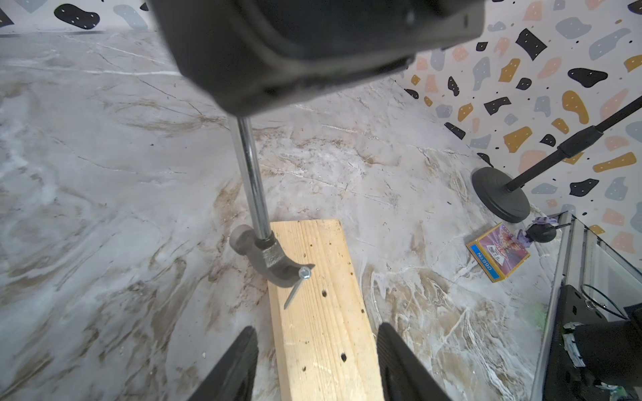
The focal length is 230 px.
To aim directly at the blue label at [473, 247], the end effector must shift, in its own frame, down.
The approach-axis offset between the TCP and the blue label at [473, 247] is 214 mm.
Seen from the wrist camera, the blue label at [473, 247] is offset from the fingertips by 236 mm right.
